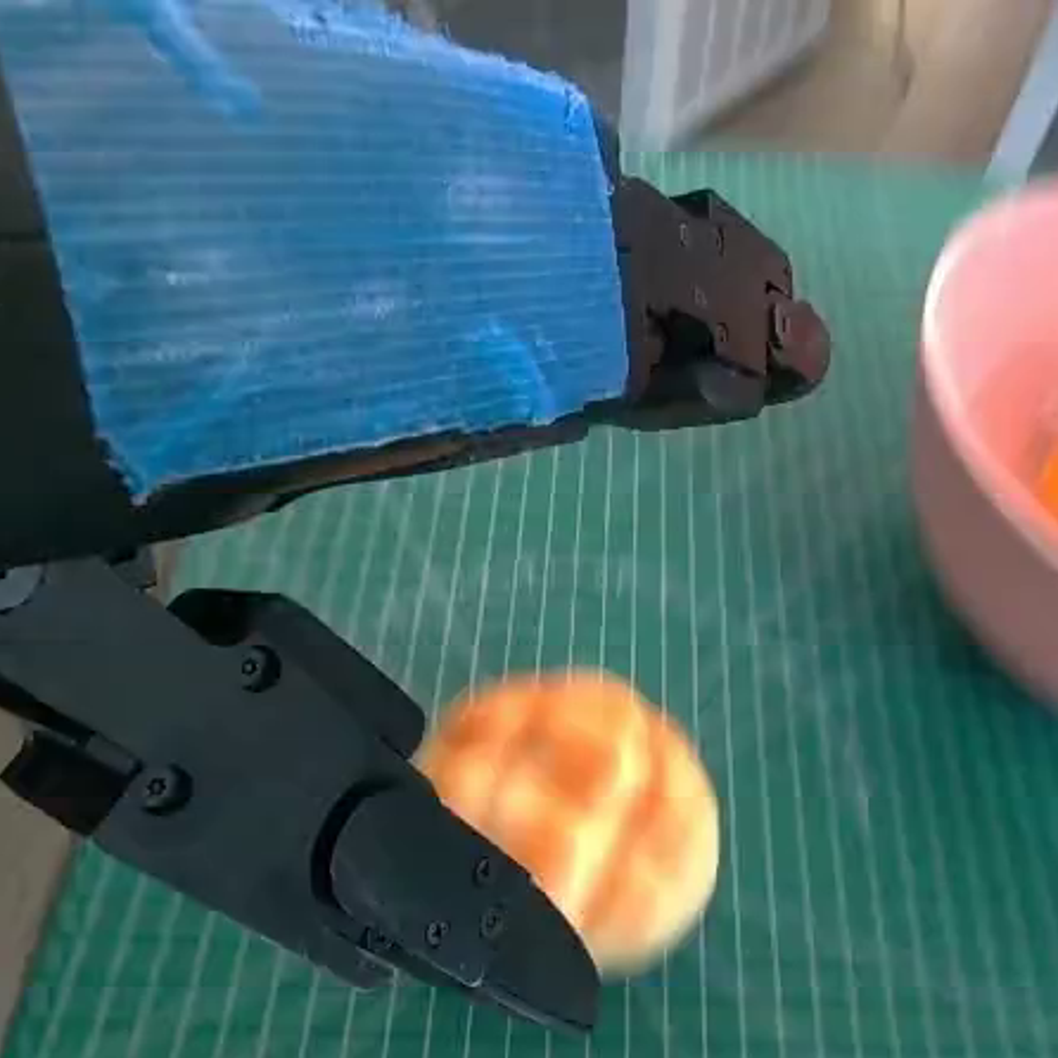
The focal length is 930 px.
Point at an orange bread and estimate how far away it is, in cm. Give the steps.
Position in the image: (580, 776)
Edge pixels: (492, 688), (699, 914)
Apparent span = √((699 - 492)² + (914 - 688)²) = 306 px
Physical span ≈ 7.5 cm
Depth = focal length × physical span / apparent span = 930 × 7.5 / 306 = 22.8 cm
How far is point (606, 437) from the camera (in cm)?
33.9
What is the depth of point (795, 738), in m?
0.278
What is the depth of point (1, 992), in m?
0.219
